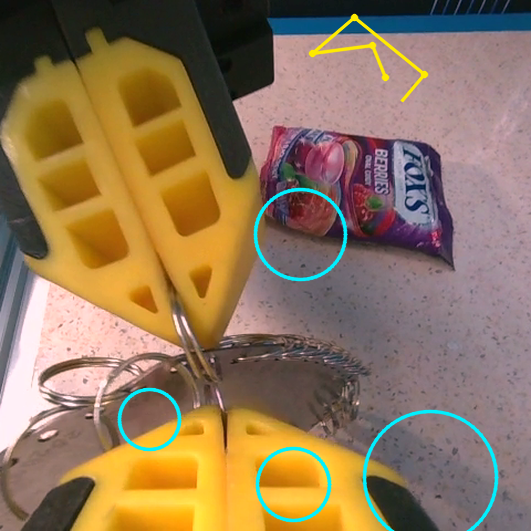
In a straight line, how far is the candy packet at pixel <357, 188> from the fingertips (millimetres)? 291
